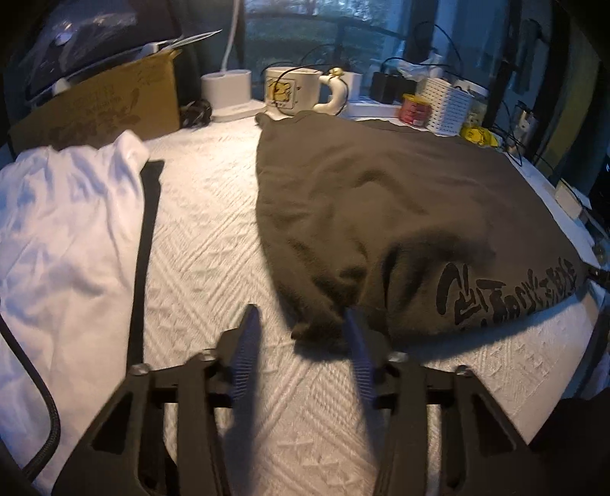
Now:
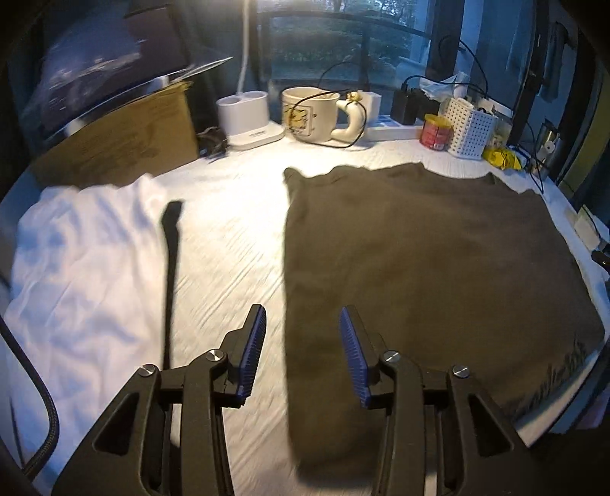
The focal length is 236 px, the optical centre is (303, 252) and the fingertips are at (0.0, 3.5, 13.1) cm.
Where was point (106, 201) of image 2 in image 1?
[84, 159]
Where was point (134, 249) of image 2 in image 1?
[110, 202]
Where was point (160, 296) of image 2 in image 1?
[136, 244]
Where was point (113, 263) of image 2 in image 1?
[85, 217]
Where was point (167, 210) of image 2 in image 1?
[147, 165]
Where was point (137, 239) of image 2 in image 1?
[114, 190]
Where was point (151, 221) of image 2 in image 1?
[131, 170]
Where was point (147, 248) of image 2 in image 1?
[124, 198]
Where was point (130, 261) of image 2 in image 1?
[104, 214]
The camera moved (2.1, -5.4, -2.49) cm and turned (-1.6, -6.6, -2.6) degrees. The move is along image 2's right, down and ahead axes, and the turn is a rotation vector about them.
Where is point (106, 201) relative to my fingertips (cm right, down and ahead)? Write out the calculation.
In image 1: (84, 159)
Lens distortion: too large to triangulate
Depth by eye ≈ 19.9 cm
Right of the camera ≈ -23.1 cm
Down from the camera ≈ -6.0 cm
Offset = (right, down, depth) - fingertips = (-23.1, -6.0, 19.9) - (0.0, 3.5, 13.1) = (-23.1, -9.5, 6.8) cm
If I closed now, would that point be between the fingertips? no
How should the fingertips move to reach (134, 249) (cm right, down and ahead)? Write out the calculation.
In image 1: (110, 202)
Lens distortion: too large to triangulate
Depth by eye ≈ 19.0 cm
Right of the camera ≈ -16.7 cm
Down from the camera ≈ -0.3 cm
Offset = (right, down, depth) - fingertips = (-16.7, -0.3, 19.0) - (0.0, 3.5, 13.1) = (-16.7, -3.8, 5.9) cm
If I closed now, would that point be between the fingertips? no
